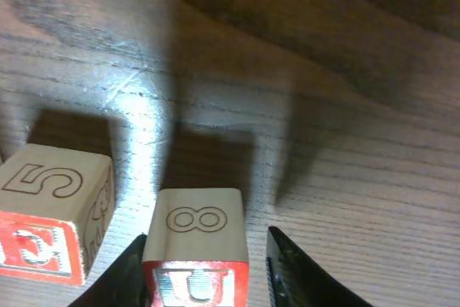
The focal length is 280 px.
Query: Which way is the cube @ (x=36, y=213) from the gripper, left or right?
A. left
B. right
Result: A
